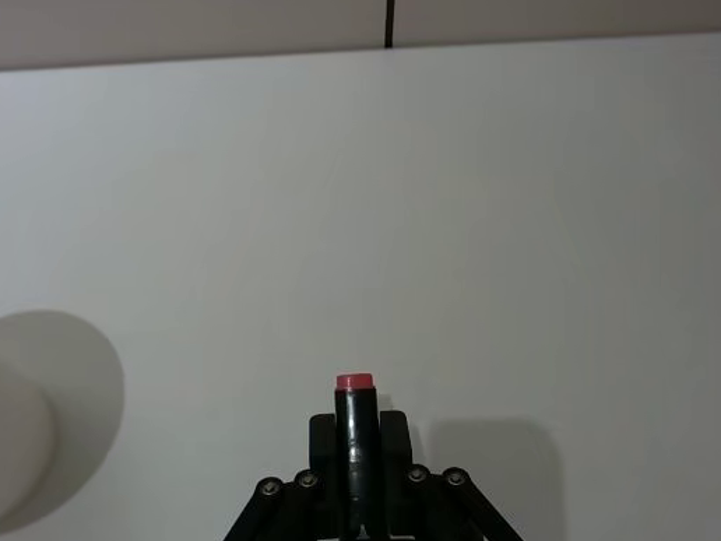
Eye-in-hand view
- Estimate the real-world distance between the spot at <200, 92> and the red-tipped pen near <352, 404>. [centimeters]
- Approximately 21.0 cm.
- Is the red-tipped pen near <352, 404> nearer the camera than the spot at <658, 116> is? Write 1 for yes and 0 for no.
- 1
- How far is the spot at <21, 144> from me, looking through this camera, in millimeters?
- Somewhere near 277 mm.
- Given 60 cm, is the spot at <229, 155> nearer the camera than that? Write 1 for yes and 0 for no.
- 1
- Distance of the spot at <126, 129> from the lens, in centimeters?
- I'd estimate 28.0 cm.
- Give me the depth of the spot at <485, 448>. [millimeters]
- Its depth is about 226 mm.
